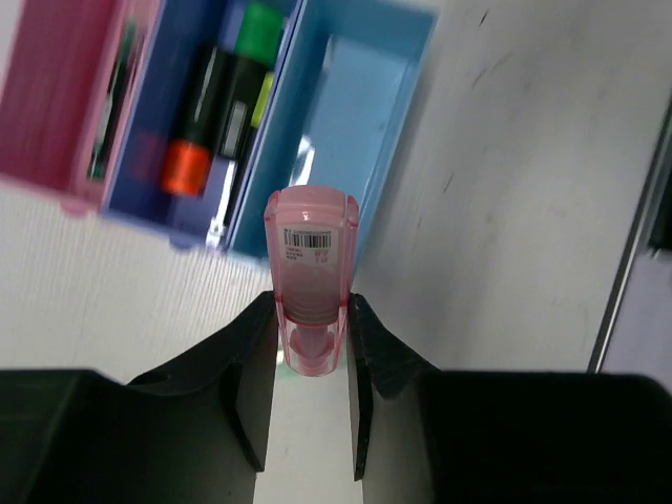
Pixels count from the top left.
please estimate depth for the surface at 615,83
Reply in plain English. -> The surface at 615,83 sits 30.1 centimeters from the camera.
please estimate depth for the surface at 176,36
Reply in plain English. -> The surface at 176,36 sits 24.7 centimeters from the camera.
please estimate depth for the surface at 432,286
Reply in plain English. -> The surface at 432,286 sits 30.9 centimeters from the camera.
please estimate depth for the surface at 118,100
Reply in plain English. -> The surface at 118,100 sits 28.9 centimeters from the camera.
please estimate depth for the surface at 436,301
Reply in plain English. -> The surface at 436,301 sits 31.0 centimeters from the camera.
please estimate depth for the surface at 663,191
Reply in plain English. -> The surface at 663,191 sits 30.2 centimeters from the camera.
